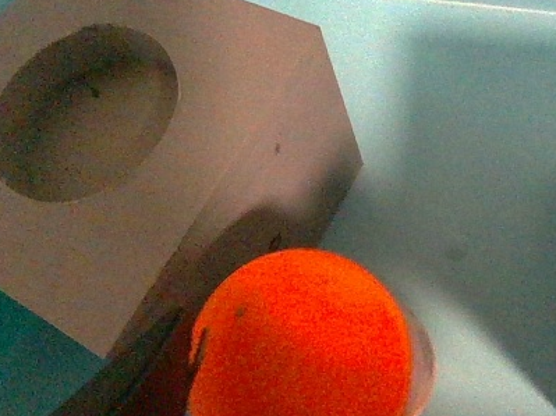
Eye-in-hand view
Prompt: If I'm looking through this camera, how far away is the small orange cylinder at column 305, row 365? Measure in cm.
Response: 11.1 centimetres

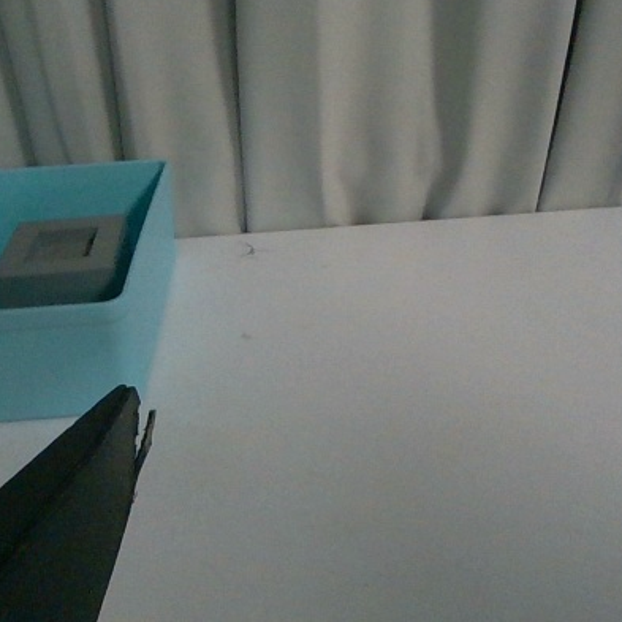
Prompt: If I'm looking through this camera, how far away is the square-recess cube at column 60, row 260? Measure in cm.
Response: 48.7 centimetres

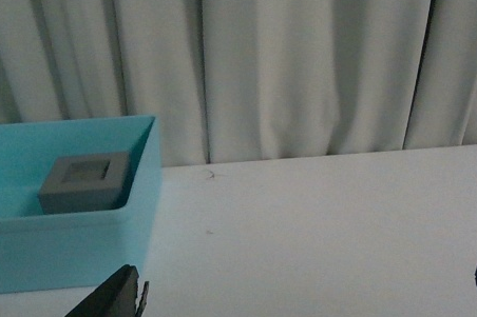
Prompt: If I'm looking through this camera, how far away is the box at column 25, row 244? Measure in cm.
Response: 41.6 centimetres

